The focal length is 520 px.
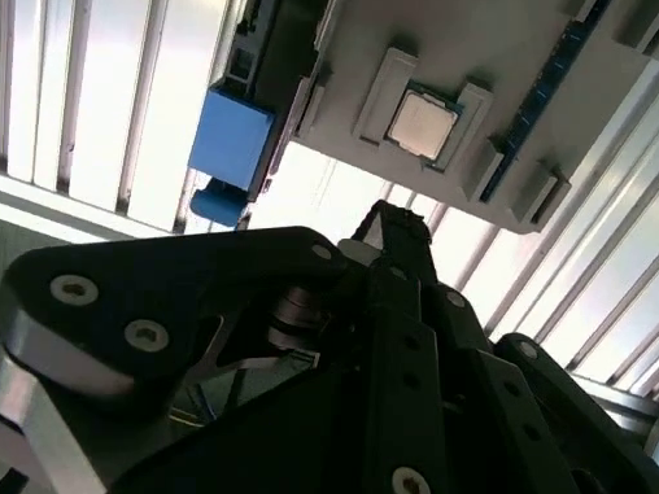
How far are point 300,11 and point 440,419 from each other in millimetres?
118

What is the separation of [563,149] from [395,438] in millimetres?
285

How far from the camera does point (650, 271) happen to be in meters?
0.352

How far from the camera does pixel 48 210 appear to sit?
0.368 m

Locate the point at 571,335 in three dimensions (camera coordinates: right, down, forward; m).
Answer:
(0.187, 0.068, 0.385)

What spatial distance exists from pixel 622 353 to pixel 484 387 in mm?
366

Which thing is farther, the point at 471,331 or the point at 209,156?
the point at 209,156

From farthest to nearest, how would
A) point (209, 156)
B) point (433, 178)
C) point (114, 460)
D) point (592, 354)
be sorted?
point (592, 354) → point (433, 178) → point (209, 156) → point (114, 460)

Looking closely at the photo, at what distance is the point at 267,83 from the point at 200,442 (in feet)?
0.385

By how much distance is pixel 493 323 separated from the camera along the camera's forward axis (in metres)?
0.386

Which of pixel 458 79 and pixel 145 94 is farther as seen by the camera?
pixel 145 94

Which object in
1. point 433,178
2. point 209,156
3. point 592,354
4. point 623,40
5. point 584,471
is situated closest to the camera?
point 584,471

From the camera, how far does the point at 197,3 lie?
0.293m

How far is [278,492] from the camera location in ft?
0.207

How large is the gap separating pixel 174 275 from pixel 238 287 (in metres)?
0.013

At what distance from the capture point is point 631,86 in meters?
0.286

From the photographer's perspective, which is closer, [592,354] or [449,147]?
[449,147]

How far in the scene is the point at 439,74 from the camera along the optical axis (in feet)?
0.954

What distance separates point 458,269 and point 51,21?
0.969 ft

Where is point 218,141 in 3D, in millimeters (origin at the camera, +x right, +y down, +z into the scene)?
(-34, -32, 163)

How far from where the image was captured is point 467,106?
29.1cm

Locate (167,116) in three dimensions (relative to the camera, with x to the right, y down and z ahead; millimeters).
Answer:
(-99, -81, 327)

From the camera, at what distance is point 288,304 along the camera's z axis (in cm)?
11.0
